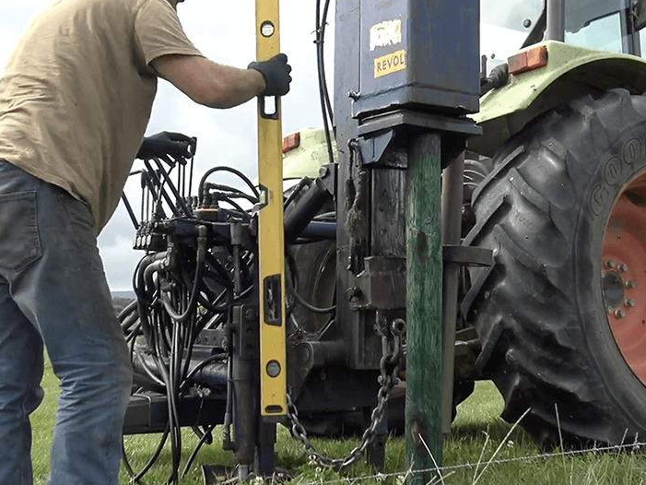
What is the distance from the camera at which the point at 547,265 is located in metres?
2.85

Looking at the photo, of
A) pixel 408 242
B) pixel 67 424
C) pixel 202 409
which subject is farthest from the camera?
pixel 202 409

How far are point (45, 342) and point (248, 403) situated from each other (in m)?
0.83

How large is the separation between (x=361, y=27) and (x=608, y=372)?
1.44 metres

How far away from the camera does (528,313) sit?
285 centimetres

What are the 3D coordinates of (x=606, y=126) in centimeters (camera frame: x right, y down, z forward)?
(103, -42, 311)

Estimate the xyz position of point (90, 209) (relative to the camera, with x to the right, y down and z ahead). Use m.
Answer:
(-0.62, -0.09, 2.25)

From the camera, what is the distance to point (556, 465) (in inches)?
109

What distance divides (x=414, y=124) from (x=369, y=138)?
0.21 meters

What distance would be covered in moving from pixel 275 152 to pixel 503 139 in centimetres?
120

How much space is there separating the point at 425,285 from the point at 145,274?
1.25 metres

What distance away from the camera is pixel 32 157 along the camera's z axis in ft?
6.94

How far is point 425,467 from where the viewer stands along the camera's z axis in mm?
2434

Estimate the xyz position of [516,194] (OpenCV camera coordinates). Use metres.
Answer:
(0.68, -0.17, 2.98)

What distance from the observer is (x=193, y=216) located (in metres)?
3.05

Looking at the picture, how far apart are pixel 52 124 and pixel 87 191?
0.19 metres

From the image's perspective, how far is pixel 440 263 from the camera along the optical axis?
2.49 m

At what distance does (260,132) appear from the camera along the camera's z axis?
2.59m

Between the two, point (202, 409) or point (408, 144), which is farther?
point (202, 409)

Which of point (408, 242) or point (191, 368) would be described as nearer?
point (408, 242)

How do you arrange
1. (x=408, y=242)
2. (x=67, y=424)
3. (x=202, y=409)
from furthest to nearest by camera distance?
(x=202, y=409) → (x=408, y=242) → (x=67, y=424)

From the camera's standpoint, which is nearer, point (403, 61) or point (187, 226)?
point (403, 61)

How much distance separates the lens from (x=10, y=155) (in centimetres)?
212
